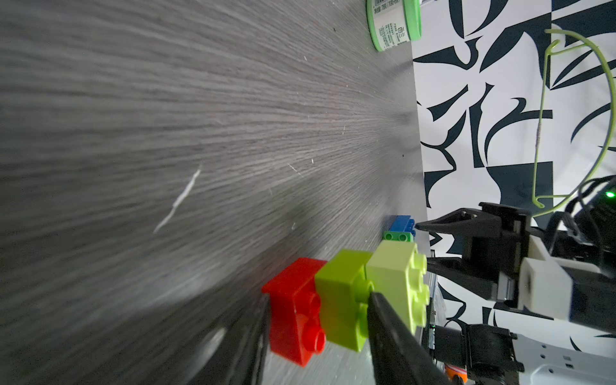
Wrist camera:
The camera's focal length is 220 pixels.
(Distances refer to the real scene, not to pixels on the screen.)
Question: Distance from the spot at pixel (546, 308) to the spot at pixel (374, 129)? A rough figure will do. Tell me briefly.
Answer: Estimated: 0.20 m.

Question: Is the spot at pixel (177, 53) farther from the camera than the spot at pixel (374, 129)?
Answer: No.

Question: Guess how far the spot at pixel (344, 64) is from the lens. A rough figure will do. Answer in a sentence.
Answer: It's 0.18 m away.

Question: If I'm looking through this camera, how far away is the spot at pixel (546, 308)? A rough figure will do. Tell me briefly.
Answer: Approximately 0.16 m.

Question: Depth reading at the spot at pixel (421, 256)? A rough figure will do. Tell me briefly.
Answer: About 0.11 m from the camera.

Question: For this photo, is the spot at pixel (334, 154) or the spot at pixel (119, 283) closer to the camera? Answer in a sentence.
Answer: It's the spot at pixel (119, 283).

